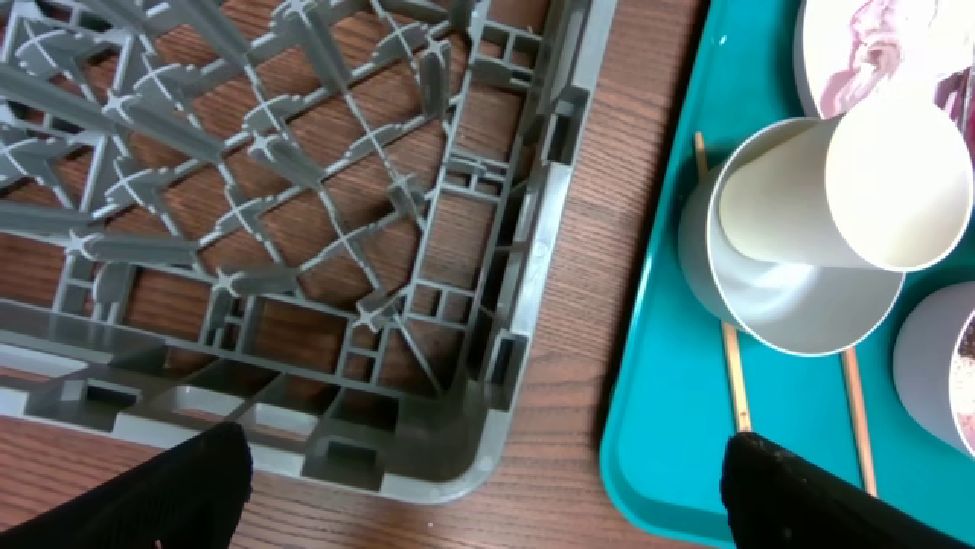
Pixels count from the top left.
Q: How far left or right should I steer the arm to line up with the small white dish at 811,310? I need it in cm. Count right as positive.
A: 18.4
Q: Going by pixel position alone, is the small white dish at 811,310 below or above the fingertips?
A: above
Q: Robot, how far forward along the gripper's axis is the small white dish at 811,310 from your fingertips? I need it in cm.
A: 17.3
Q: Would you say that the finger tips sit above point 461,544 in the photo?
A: yes
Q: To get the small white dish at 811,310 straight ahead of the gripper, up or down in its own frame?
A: down
